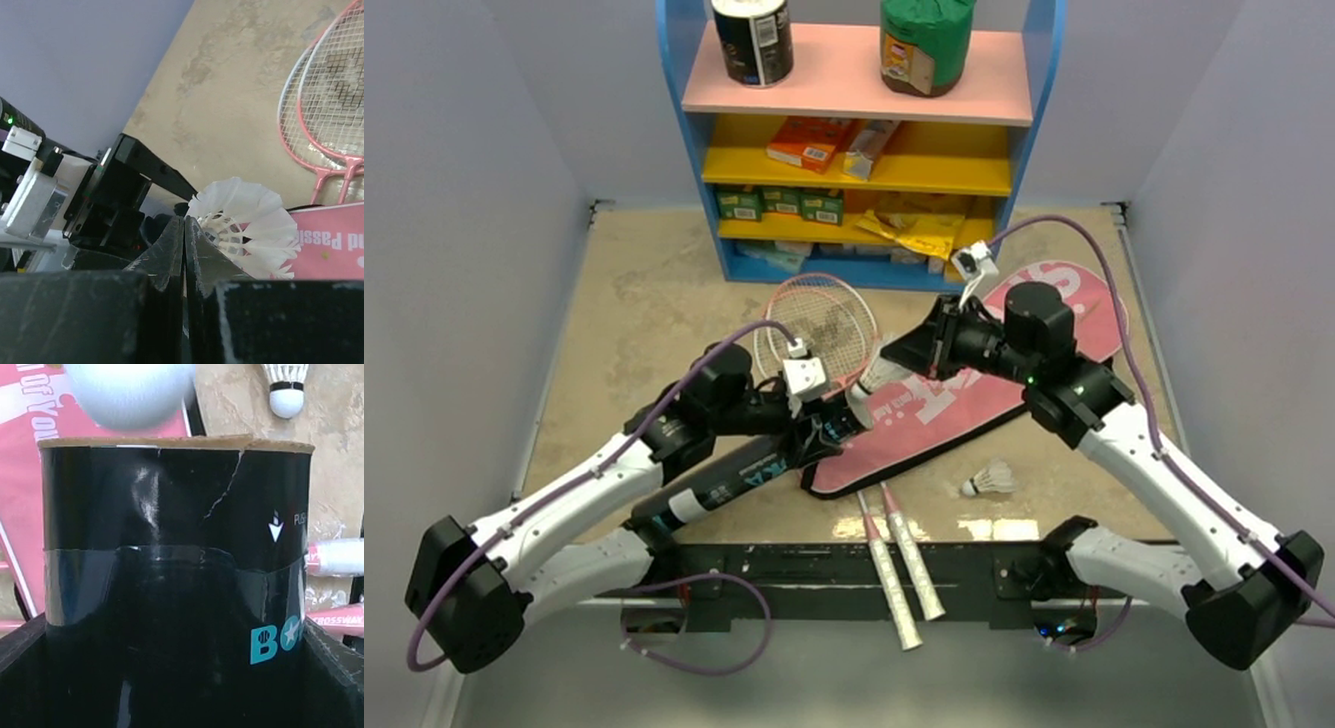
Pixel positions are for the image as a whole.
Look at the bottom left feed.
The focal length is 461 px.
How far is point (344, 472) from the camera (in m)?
0.362
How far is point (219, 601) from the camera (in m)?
0.093
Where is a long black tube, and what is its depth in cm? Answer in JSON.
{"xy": [172, 611], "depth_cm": 9.2}
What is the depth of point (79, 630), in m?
0.099
